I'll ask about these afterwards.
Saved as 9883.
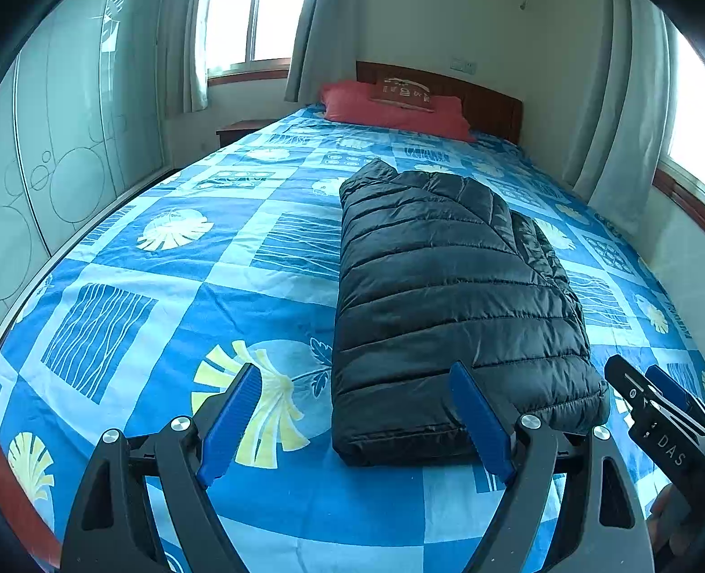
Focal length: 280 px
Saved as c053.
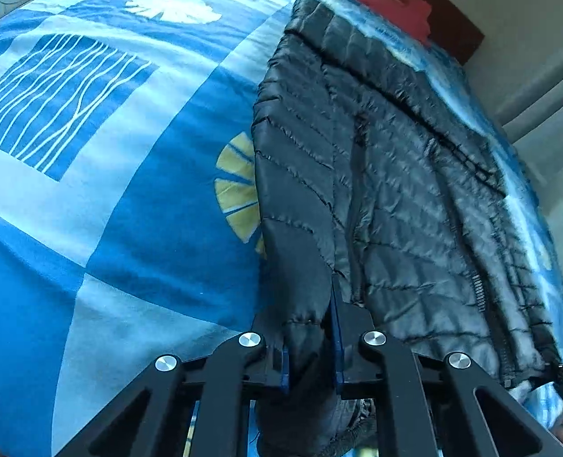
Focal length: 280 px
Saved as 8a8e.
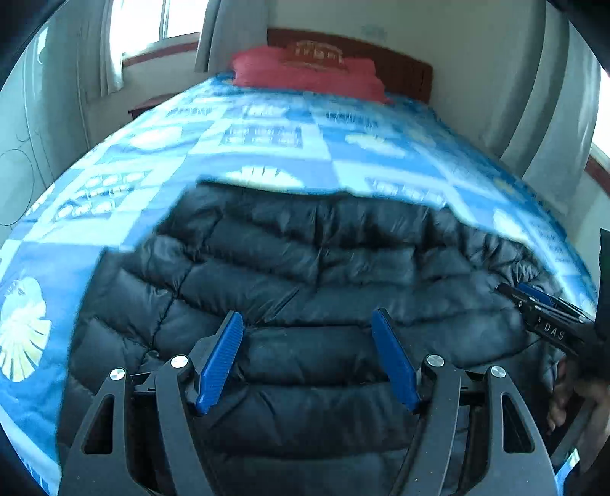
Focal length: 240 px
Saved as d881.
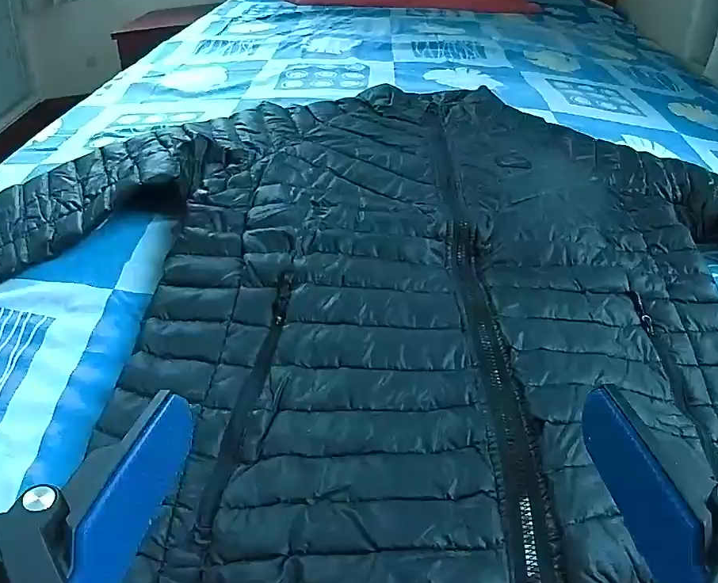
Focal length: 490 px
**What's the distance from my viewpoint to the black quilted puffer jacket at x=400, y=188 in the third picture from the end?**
0.25 m

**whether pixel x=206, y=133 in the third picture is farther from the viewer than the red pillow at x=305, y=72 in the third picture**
No

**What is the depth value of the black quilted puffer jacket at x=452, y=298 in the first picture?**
0.19 m

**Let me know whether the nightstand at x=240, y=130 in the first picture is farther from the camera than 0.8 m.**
Yes

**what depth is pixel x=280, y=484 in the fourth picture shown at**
0.26 m

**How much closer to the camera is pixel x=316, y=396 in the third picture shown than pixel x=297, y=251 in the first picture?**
0.23 m

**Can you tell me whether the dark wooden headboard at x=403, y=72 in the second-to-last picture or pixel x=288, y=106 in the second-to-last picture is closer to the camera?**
Pixel x=288, y=106 in the second-to-last picture

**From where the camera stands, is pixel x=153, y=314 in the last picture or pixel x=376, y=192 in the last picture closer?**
Pixel x=153, y=314 in the last picture

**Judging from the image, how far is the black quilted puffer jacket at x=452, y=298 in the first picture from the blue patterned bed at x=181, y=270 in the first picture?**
0.31 m

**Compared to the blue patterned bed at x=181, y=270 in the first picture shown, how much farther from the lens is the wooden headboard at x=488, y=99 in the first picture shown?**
1.04 m

